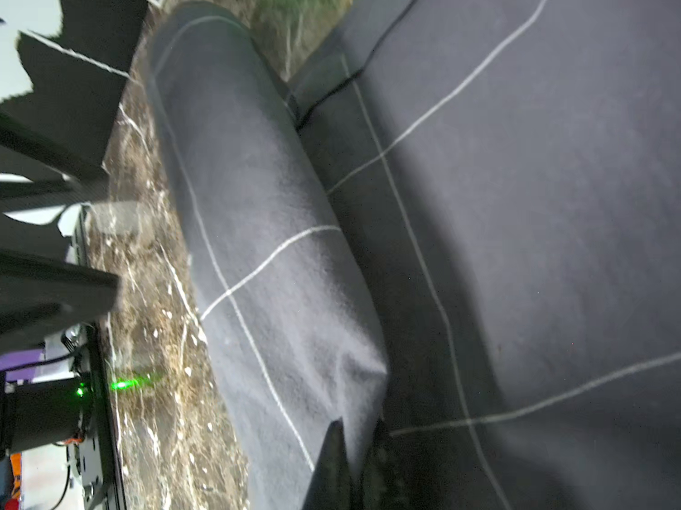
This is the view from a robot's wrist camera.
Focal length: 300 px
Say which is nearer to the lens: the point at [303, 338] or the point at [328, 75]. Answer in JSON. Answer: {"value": "point at [303, 338]"}
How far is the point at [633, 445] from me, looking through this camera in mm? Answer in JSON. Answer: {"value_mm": 72}
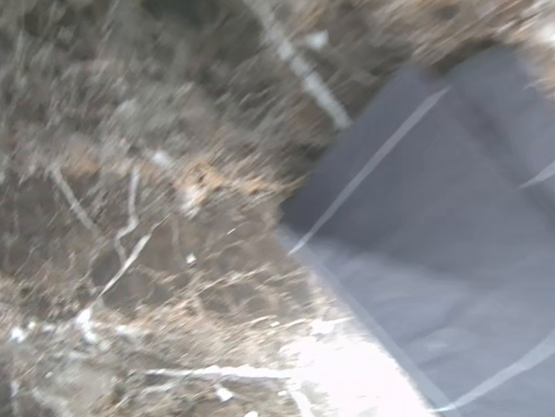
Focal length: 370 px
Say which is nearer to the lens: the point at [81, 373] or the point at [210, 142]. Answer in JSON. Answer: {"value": "point at [210, 142]"}
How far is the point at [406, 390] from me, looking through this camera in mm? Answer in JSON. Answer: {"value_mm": 193}
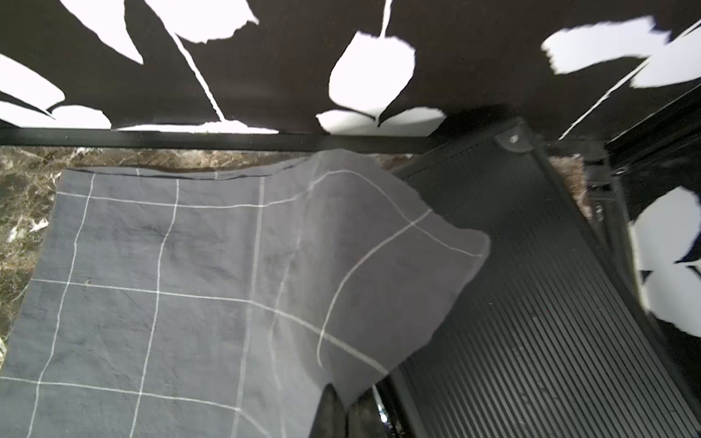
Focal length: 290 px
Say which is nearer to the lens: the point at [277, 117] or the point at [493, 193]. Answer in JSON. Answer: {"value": "point at [493, 193]"}
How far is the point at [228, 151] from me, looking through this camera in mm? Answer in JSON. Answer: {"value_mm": 329}
